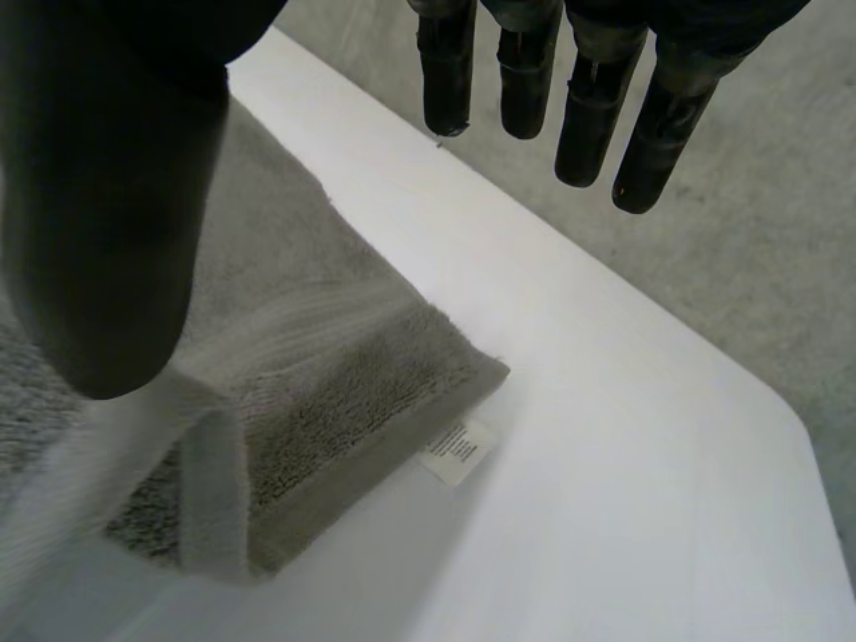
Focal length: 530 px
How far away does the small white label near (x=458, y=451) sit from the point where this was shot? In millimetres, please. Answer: Somewhere near 263 millimetres.
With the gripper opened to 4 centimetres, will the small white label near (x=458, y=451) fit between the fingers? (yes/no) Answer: yes
